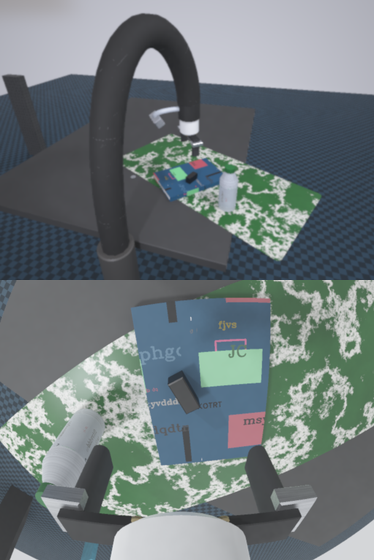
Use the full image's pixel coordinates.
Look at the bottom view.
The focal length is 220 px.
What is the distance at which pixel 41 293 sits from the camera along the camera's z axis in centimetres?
18.9

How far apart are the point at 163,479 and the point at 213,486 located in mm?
92

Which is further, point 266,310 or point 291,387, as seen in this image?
point 291,387

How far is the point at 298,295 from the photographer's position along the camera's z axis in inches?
8.25

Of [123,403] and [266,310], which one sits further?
[123,403]

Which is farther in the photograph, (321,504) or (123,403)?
(321,504)

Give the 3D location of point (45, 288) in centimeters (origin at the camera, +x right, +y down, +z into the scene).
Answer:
(-16.9, -16.1, 18.6)

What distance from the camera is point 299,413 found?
0.300m

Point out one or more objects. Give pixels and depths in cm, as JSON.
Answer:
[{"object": "block", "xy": [184, 392], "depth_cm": 22.9}, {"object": "bottle", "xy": [71, 451], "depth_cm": 20.6}, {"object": "book", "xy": [214, 370], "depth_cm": 24.3}]

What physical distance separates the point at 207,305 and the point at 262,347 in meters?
0.079

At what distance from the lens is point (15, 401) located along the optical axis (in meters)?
1.118

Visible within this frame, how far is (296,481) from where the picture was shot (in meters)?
0.388

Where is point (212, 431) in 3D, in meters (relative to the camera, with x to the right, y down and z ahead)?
(0.034, 0.016, 0.288)

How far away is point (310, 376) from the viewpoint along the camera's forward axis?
0.268 meters

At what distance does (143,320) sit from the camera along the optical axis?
20.8 cm

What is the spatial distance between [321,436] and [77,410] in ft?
1.305

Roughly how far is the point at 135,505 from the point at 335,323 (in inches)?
18.10

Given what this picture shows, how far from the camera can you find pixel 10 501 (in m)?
1.433
